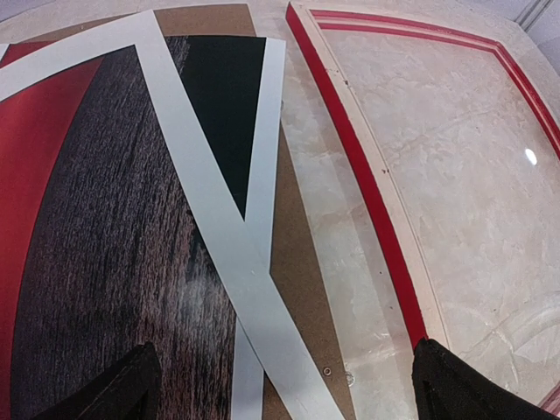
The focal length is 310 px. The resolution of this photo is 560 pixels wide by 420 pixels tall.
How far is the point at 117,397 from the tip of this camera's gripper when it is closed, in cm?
5.4

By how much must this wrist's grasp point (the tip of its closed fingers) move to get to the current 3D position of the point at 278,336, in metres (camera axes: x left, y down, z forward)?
(0.002, 0.016, 0.061)

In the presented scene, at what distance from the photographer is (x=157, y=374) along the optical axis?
93 mm

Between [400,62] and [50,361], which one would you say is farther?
[400,62]

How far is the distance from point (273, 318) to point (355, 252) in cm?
6.5

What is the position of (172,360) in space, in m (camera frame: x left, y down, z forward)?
(0.056, 0.077, 0.141)

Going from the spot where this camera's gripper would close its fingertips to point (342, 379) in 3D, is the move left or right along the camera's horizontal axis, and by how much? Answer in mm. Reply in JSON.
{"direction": "right", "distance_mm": 33}

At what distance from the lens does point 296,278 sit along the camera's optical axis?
16.9 cm

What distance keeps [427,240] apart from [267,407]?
0.148 m

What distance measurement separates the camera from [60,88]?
18.9cm

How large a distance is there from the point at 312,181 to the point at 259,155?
0.038 meters

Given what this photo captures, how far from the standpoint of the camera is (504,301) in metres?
0.190

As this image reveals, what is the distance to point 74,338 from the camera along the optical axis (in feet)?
0.440

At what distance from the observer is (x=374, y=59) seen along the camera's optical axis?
0.853 feet

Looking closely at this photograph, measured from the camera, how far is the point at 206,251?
16.6 cm

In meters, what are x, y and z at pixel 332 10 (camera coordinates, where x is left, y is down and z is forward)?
(-0.050, -0.194, 0.254)

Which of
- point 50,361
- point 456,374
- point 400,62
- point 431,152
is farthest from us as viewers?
point 400,62

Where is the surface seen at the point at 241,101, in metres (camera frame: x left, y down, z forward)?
(0.028, -0.077, 0.207)

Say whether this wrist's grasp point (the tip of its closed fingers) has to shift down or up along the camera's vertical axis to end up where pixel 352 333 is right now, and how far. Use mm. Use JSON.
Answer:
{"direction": "down", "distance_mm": 20}

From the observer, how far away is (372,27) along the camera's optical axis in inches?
10.85

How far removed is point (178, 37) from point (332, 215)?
0.194 m

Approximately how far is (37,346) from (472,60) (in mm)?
502

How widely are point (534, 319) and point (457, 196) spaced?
0.433ft

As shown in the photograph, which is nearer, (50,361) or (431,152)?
(50,361)

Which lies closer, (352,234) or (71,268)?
(71,268)

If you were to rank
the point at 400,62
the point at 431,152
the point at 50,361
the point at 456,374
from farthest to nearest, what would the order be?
the point at 400,62, the point at 431,152, the point at 50,361, the point at 456,374

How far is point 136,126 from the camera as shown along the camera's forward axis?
187 millimetres
